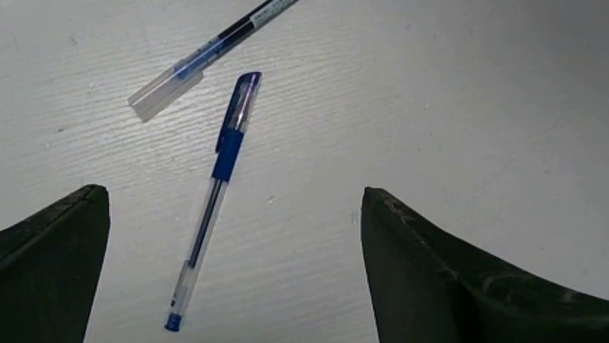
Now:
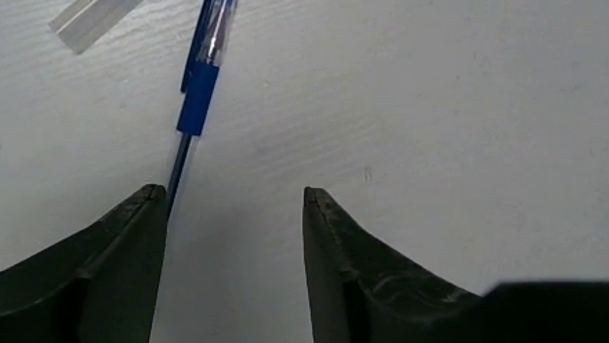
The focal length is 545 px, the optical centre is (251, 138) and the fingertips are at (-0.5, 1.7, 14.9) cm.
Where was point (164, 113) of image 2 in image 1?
[203, 166]
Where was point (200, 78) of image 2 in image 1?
[230, 141]
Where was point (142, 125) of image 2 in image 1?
[186, 174]
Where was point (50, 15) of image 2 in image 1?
[127, 94]
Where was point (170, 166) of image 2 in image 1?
[205, 204]
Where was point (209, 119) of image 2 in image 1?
[235, 172]
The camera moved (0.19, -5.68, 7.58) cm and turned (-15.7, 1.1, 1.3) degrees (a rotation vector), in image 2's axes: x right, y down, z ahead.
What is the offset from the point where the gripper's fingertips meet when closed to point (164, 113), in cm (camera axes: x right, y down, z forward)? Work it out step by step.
Match in image 1: (203, 166)
Lens distortion: small
With the camera's turn undone = (203, 166) rotated by (15.7, -1.1, -1.3) degrees = (190, 16)
Shift in y = 16 - 113 = -97 px
Pixels from centre = 16 - 138 = -122 px
Depth = (focal length · move down - pixels from centre · move ahead) / shift = (545 · (-5.68) - (-122) · 7.58) / (-97) = (-3095.6 - (-924.76)) / (-97) = -2170.84 / (-97) = 22.4 cm
Right of the camera = (x - centre x) · depth / focal length = (164 - 251) · 22.4 / 545 = -3.6 cm
Down from the camera = (y - centre y) · depth / focal length = (113 - 138) · 22.4 / 545 = -1.0 cm
Offset = (right, down, depth) - fingertips = (-3.6, -1.0, 22.4) - (-0.5, 1.7, 14.9) = (-3.1, -2.7, 7.5) cm
If I closed now, would that point be between the fingertips? no
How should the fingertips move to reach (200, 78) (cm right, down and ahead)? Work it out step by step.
Match in image 1: (230, 141)
Lens distortion: small
With the camera's turn undone = (230, 141) rotated by (15.7, -1.1, -1.3) degrees = (217, -11)
Shift in y = -11 - 78 = -89 px
Pixels from centre = -11 - 138 = -149 px
Depth = (focal length · move down - pixels from centre · move ahead) / shift = (545 · (-5.68) - (-149) · 7.58) / (-89) = (-3095.6 - (-1129.42)) / (-89) = -1966.18 / (-89) = 22.1 cm
Right of the camera = (x - centre x) · depth / focal length = (200 - 251) · 22.1 / 545 = -2.1 cm
Down from the camera = (y - centre y) · depth / focal length = (78 - 138) · 22.1 / 545 = -2.4 cm
Offset = (right, down, depth) - fingertips = (-2.1, -2.4, 22.1) - (-0.5, 1.7, 14.9) = (-1.6, -4.1, 7.2) cm
If I closed now, would that point be between the fingertips? no
